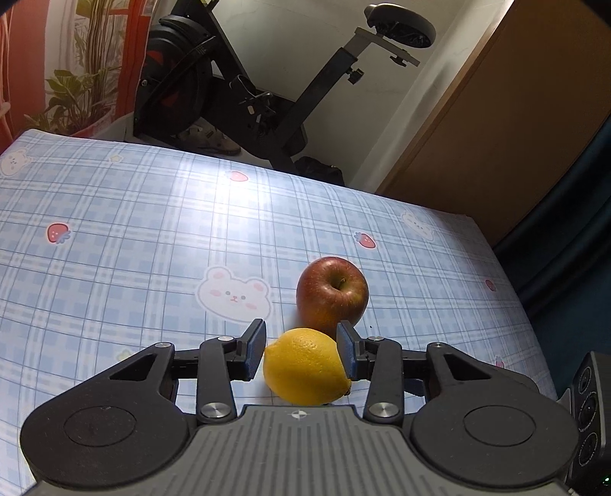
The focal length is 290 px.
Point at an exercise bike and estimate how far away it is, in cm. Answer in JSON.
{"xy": [179, 90], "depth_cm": 81.7}
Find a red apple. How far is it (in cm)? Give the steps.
Location: (332, 288)
Edge pixels: (298, 281), (364, 310)
Span in pixels = sqrt((364 - 298)^2 + (310 - 281)^2) = 72 px
Real span ≈ 5.8 cm
Distance = focal length * real span / span in pixels = 290 * 5.8 / 72 = 23.4 cm
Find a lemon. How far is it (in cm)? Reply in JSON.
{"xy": [302, 364], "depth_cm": 17.3}
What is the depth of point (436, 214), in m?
0.495
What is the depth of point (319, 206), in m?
0.362
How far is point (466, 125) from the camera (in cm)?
43.2
